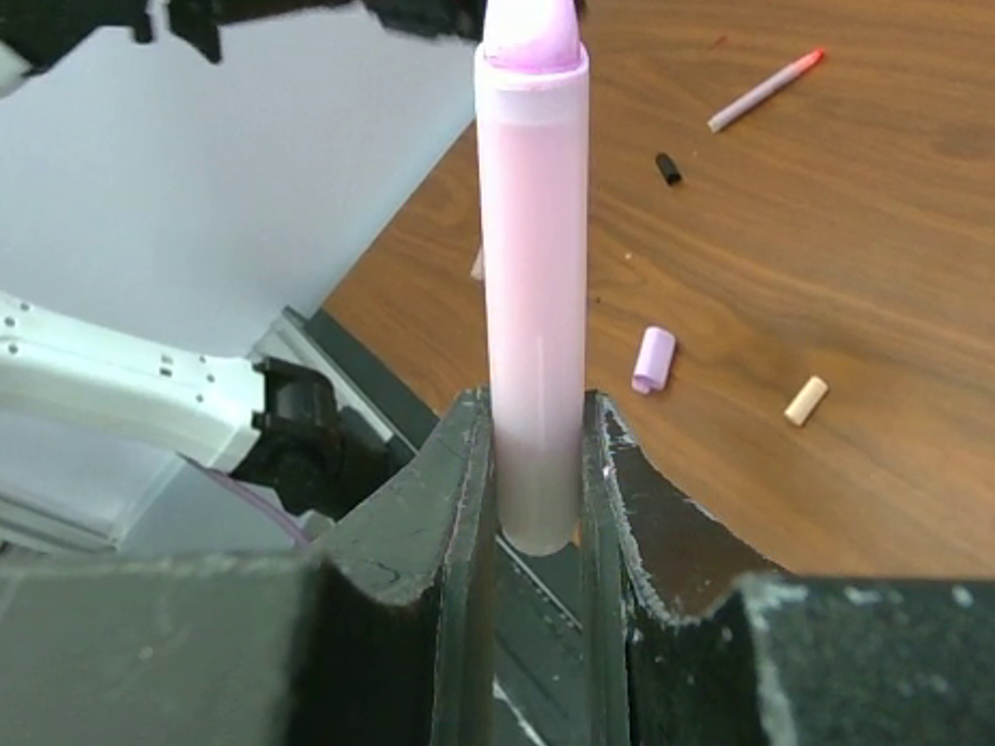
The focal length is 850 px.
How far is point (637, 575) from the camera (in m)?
0.072
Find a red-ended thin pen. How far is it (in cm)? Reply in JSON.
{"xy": [811, 61], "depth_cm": 66.0}
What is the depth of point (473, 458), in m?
0.109
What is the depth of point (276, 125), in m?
0.808
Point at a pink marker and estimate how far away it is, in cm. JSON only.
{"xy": [534, 59], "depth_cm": 9.9}
